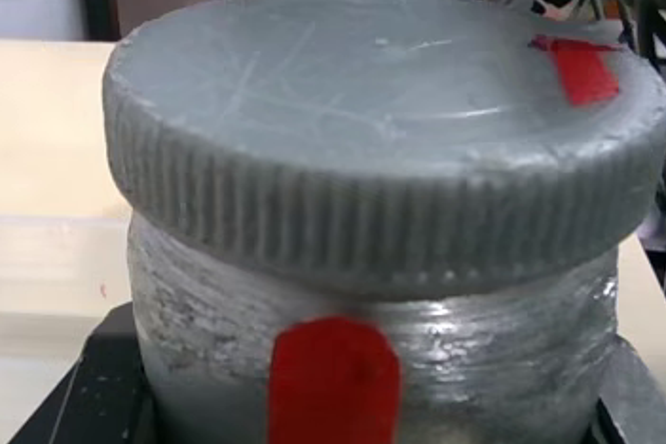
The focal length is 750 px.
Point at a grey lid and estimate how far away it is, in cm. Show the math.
Pixel: (357, 141)
Edges: (105, 120), (659, 166)
Span in the image = √((659 - 105)² + (166 - 120)²) = 556 px
True span ≈ 4.5 cm
Depth = focal length × true span / span in the image = 750 × 4.5 / 556 = 6.1 cm
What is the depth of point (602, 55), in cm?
6.9
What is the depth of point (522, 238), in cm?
5.4
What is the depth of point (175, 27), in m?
0.073
